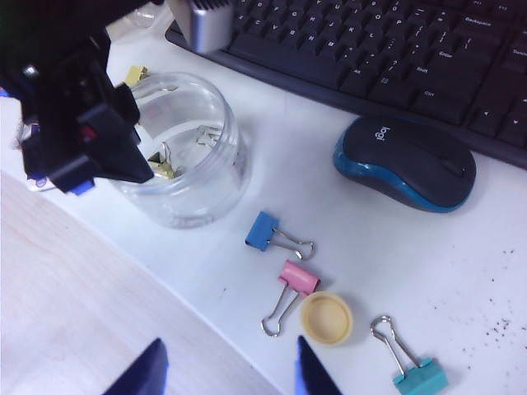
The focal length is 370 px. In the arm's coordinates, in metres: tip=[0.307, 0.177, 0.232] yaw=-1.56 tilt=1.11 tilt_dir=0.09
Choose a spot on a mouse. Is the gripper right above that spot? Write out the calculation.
Mouse: at (405, 161)
Where the gripper would land: (294, 392)
Gap right in the image ≈ 0.080 m
Gap up in the image ≈ 0.134 m
Image right, in the arm's axes = (cos(yaw), sin(yaw)) = (cos(-1.56), sin(-1.56)) = (0.011, -1.000)
Image up, in the arm's axes = (-sin(yaw), cos(yaw)) = (1.000, 0.011)
Move = gap right * image right + gap up * image up = 0.080 * (0.011, -1.000) + 0.134 * (1.000, 0.011) = (0.135, -0.079) m
Goal = tip + move = (0.307, 0.177) + (0.135, -0.079) = (0.442, 0.098) m
Distance to move = sqrt(0.135^2 + (-0.079)^2) = 0.156 m
Lined up (within 0.02 m)? 0.156 >= 0.02, so no
